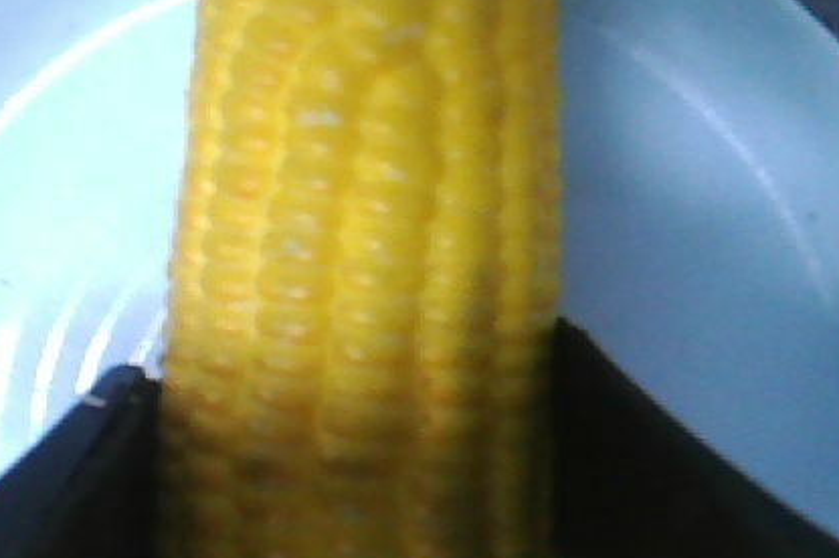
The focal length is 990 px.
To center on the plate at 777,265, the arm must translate right.
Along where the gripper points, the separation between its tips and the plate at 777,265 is 33 millimeters.
